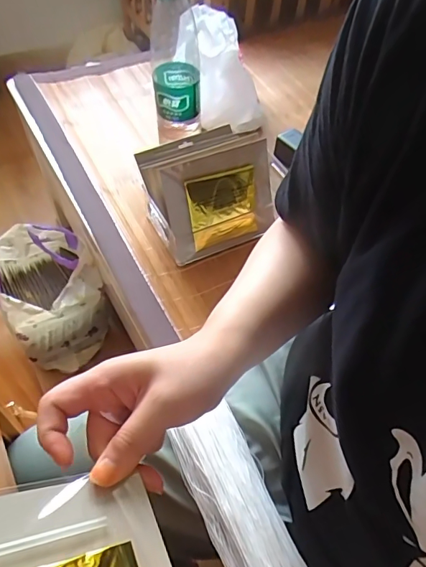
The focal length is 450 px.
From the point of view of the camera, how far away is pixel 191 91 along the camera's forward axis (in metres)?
0.842

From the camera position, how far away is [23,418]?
54.9 cm

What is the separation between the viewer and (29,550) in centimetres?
22.1

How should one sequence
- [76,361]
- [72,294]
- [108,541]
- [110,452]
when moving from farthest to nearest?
[76,361] > [72,294] > [110,452] > [108,541]

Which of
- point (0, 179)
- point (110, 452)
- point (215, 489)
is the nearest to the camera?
point (110, 452)

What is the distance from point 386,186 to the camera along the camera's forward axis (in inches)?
9.95

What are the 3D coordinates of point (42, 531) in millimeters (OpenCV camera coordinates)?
(-87, 127, 229)

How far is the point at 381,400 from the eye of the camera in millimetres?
291

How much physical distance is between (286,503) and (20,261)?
87.9cm

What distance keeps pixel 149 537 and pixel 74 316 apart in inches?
32.60

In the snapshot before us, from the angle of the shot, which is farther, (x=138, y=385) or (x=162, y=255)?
(x=162, y=255)

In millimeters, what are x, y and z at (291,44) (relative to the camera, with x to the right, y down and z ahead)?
(218, -662, 1283)

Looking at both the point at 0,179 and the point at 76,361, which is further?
the point at 0,179

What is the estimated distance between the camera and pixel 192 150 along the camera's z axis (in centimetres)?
81.4

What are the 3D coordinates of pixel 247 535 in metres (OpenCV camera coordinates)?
(0.030, 0.222, 0.388)

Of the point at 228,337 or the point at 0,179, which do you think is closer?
the point at 228,337

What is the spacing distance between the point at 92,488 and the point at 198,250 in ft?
1.852

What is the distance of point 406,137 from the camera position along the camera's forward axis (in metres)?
0.236

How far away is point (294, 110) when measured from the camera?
43.02 inches

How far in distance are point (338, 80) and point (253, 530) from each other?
36.2cm

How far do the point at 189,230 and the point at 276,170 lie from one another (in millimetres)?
226

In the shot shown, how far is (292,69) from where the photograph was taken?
1.237m

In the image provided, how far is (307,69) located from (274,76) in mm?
132
